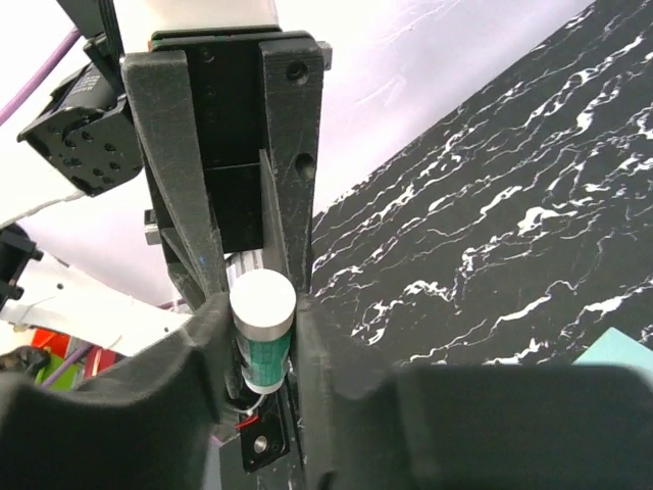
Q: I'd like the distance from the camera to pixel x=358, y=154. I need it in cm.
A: Somewhere near 74.8 centimeters.
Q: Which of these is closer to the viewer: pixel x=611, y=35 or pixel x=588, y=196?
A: Going with pixel x=588, y=196.
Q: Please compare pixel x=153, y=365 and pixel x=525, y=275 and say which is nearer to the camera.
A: Pixel x=153, y=365.
